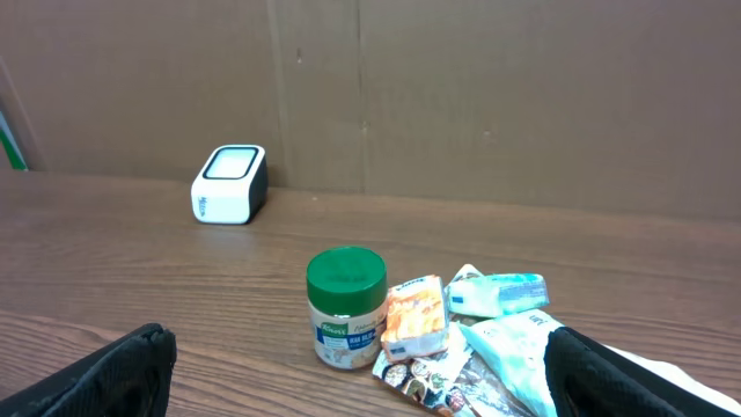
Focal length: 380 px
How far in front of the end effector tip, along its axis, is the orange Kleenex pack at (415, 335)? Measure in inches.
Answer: 5.7 inches
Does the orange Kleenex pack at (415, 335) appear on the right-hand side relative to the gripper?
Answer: yes
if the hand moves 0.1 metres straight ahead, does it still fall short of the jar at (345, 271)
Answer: yes
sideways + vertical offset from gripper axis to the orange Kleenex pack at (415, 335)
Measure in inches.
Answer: right by 1.4 inches; down by 5.3 inches
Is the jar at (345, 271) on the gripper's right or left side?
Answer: left
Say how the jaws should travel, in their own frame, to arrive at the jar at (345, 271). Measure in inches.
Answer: left by 0.7 inches; down by 4.0 inches; forward by 7.1 inches
